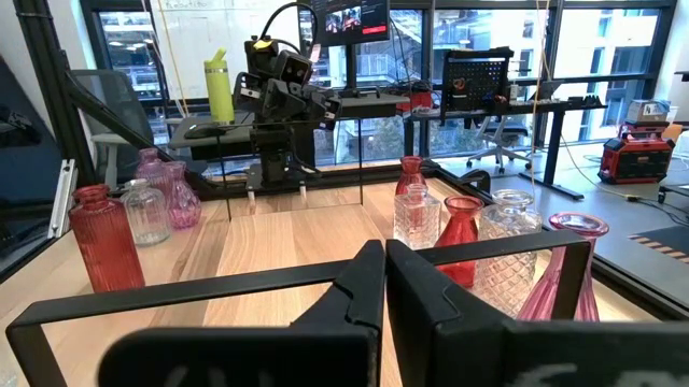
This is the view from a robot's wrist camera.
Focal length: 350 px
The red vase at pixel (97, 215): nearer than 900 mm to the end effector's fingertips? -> Yes.
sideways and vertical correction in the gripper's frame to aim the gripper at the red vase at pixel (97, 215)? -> 286 mm to the left; 99 mm down.
